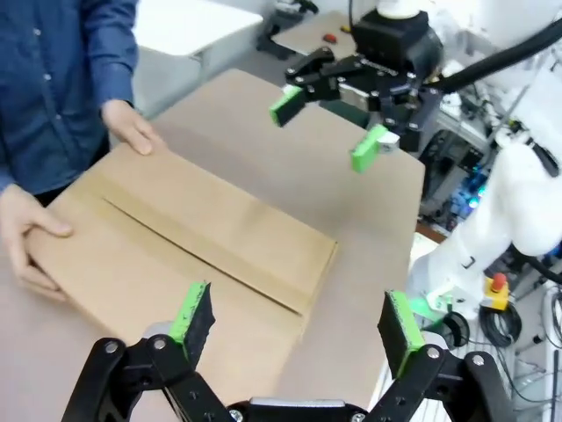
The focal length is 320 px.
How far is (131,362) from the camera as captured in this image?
0.092 m

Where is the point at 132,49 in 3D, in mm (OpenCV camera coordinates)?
(-267, -296, 473)

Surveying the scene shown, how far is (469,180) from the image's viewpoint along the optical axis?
1946 millimetres

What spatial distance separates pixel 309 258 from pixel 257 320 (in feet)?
0.348

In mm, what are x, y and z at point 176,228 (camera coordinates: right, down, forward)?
(-129, 15, 377)

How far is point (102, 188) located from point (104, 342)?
1.158 ft

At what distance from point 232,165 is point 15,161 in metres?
0.441

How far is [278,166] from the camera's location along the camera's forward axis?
2.111ft

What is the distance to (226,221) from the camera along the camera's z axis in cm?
40.0

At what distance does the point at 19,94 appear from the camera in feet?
1.193

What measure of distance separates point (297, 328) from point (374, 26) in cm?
31.5

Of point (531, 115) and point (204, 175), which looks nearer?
point (204, 175)

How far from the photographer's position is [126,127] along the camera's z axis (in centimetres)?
43.3

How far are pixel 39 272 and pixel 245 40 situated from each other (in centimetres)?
280.6

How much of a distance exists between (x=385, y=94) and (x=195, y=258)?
0.878ft

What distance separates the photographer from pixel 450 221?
1894mm

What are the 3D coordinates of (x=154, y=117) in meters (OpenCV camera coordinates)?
(-0.878, -0.678, 2.013)

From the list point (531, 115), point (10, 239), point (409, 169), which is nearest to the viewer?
point (10, 239)

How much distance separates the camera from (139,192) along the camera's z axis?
39.5 centimetres

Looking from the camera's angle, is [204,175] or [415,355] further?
[204,175]

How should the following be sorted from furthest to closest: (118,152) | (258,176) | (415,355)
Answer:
(258,176), (118,152), (415,355)

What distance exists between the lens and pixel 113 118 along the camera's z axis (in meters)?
0.429

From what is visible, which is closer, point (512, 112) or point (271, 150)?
point (271, 150)
